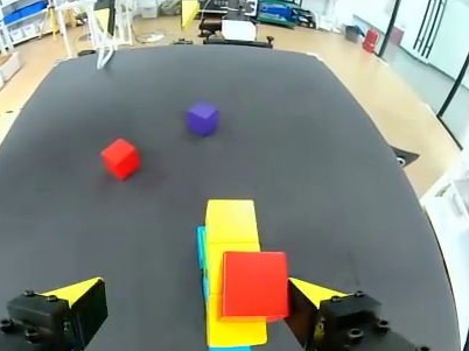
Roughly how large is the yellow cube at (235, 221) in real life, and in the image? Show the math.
Actual size ~ 3.0 cm
Edge pixels: (205, 222), (254, 221)
Apparent size = sqrt((254 - 205)**2 + (222 - 221)**2) = 49 px
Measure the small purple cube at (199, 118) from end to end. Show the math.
Actual size ~ 4.1 cm
Edge pixels: (187, 118), (218, 118)
Apparent size = 218 - 187 = 31 px
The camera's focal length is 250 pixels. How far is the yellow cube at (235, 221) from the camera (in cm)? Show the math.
Depth = focal length * actual size / apparent size = 250 * 3.0 / 49 = 15.3 cm
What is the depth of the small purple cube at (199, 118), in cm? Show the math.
Depth = focal length * actual size / apparent size = 250 * 4.1 / 31 = 33.1 cm
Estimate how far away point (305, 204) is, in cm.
26.0
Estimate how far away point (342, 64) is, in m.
2.274
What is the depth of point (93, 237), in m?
0.233
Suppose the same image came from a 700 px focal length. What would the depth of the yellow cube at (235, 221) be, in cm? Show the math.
Depth = focal length * actual size / apparent size = 700 * 3.0 / 49 = 42.9 cm
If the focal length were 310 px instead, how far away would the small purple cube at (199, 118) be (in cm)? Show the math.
Depth = focal length * actual size / apparent size = 310 * 4.1 / 31 = 41.0 cm
